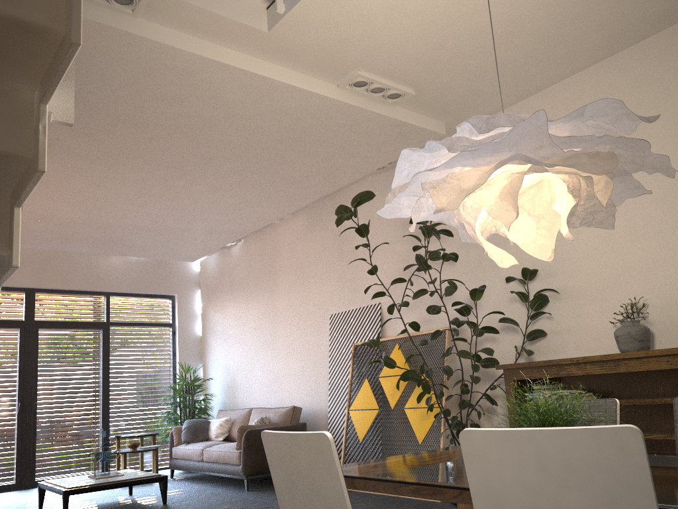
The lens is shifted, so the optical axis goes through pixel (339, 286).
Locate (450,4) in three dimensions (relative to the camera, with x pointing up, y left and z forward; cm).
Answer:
(190, -75, 396)

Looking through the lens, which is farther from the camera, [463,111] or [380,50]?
[463,111]

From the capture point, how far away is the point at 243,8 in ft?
13.2

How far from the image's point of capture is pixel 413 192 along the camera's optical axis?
2271 mm

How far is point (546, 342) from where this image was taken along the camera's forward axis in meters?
5.04

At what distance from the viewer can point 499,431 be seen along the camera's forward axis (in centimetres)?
143

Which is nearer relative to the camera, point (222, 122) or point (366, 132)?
point (222, 122)

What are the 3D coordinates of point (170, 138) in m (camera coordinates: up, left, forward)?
(1.36, 1.54, 5.35)

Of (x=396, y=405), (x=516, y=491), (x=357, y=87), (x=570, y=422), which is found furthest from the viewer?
(x=396, y=405)

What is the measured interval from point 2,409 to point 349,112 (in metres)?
6.77

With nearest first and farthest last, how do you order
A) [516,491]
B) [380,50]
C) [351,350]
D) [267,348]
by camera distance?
1. [516,491]
2. [380,50]
3. [351,350]
4. [267,348]

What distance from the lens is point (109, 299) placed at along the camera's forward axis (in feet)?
31.4

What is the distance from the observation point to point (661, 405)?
424cm

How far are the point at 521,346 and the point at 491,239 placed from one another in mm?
1046

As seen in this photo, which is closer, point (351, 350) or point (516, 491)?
point (516, 491)

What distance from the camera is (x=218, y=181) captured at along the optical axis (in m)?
6.50

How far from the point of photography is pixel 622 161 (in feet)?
7.22

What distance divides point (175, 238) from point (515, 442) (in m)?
7.78

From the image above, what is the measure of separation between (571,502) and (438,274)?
4.77 m

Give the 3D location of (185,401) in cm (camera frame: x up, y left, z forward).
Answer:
(-175, 234, 893)

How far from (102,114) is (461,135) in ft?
12.2

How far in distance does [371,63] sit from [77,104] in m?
2.34

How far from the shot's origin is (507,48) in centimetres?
452
